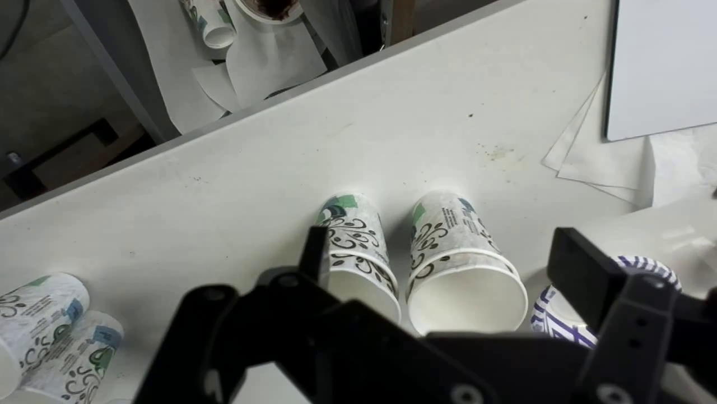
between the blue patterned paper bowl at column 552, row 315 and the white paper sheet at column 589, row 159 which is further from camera The blue patterned paper bowl
